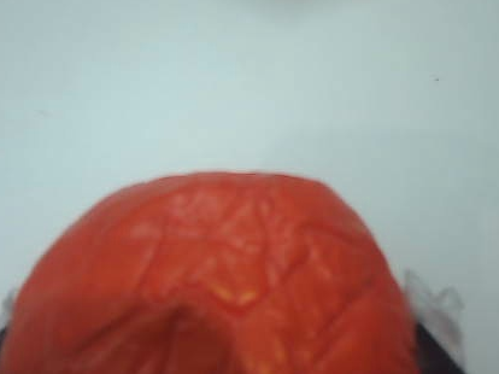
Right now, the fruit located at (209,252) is 1 inch from the gripper tips.
